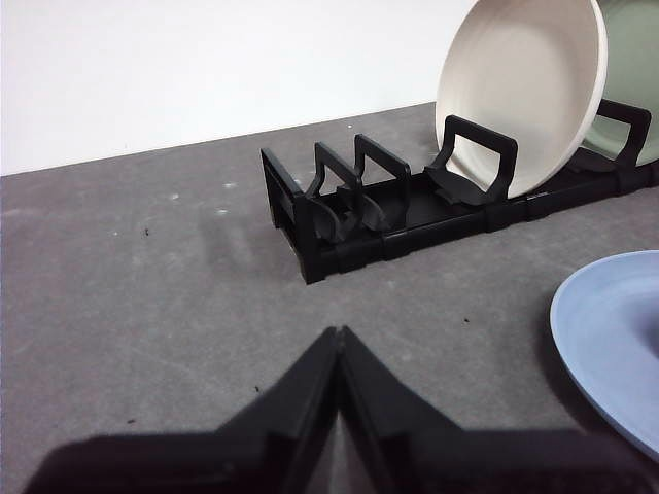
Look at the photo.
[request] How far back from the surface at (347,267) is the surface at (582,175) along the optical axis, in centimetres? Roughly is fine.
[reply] 9
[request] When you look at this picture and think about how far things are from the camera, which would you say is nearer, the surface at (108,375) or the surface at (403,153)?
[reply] surface at (108,375)
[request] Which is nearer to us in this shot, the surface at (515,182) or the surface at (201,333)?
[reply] surface at (201,333)
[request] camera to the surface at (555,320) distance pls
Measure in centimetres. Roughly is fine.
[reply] 28
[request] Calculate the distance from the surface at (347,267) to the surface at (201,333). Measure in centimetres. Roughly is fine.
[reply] 13
